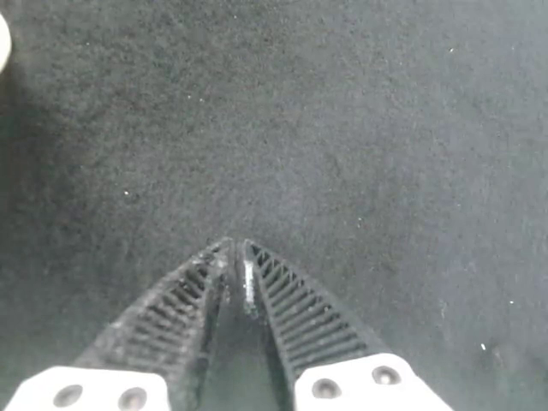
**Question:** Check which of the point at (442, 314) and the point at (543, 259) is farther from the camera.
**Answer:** point at (543, 259)

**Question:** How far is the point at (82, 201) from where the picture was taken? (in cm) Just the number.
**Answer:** 13.6

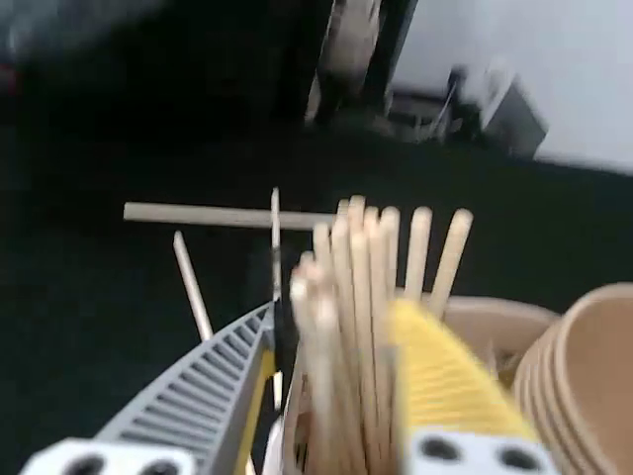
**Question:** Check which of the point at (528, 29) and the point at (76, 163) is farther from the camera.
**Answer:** point at (528, 29)

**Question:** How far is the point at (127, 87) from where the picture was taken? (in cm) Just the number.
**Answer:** 44.1

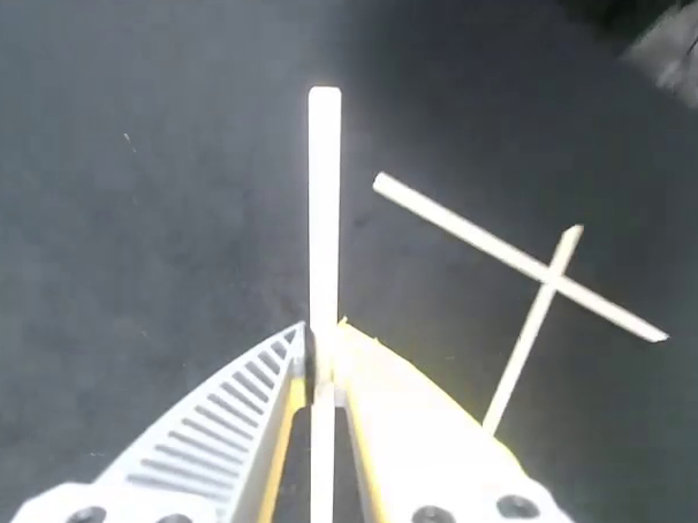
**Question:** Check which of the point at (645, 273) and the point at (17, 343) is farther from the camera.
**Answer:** point at (645, 273)

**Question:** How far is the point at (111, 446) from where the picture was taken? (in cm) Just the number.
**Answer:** 28.3

